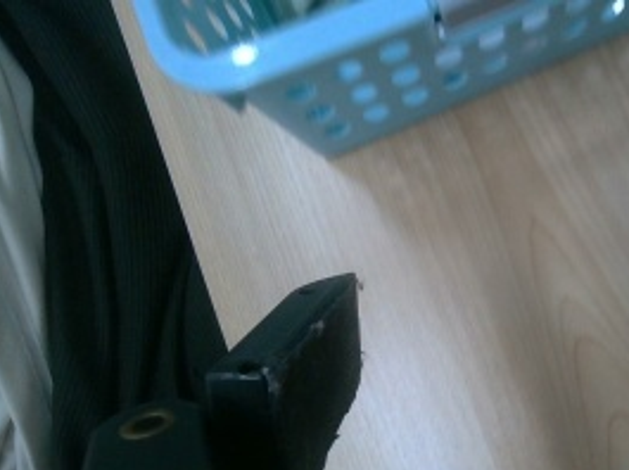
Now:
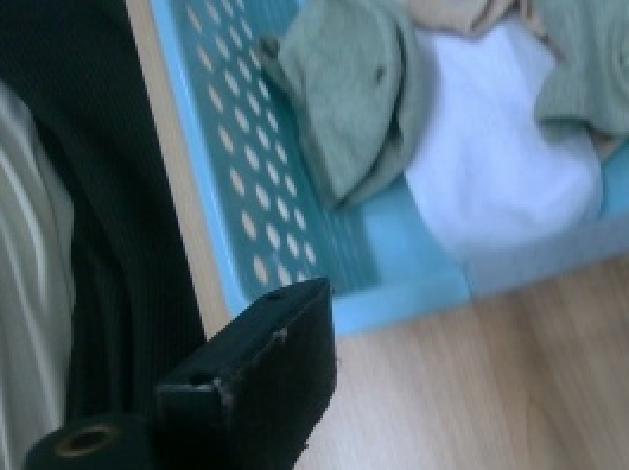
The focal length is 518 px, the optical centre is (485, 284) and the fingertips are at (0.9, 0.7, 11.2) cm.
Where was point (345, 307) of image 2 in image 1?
[280, 43]
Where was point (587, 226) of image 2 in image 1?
out of view
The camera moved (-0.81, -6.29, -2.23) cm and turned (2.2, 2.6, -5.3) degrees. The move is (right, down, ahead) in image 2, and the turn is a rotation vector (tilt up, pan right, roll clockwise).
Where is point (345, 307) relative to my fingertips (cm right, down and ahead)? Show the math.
In image 1: (280, 43)
Lens distortion: small
With the camera's turn undone = (280, 43) rotated by (-2.2, -2.6, 5.3) degrees = (279, 44)
Disparity in y = 44 - 307 = -263 px
Pixels from centre = 44 - 284 = -240 px
Depth = (focal length · move down - pixels from centre · move ahead) / disparity = (518 · (-6.29) - (-240) · (-2.23)) / (-263) = (-3258.22 - 535.2) / (-263) = -3793.42 / (-263) = 14.4 cm
Right of the camera = (x - centre x) · depth / focal length = (345 - 485) · 14.4 / 518 = -3.9 cm
Down from the camera = (y - centre y) · depth / focal length = (307 - 284) · 14.4 / 518 = 0.6 cm
Offset = (right, down, depth) - fingertips = (-3.9, 0.6, 14.4) - (0.9, 0.7, 11.2) = (-4.8, -0.1, 3.2) cm
Between the fingers? no
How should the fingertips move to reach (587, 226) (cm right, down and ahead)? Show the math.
In image 1: out of view, so can't triangulate
Estimated depth ≈ 14.5 cm
Right of the camera = (x - centre x) · depth / focal length = (587 - 485) · 14.5 / 518 = 2.9 cm
Down from the camera = (y - centre y) · depth / focal length = (226 - 284) · 14.5 / 518 = -1.6 cm
Offset = (right, down, depth) - fingertips = (2.9, -1.6, 14.5) - (0.9, 0.7, 11.2) = (2.0, -2.3, 3.3) cm
Between the fingers? no
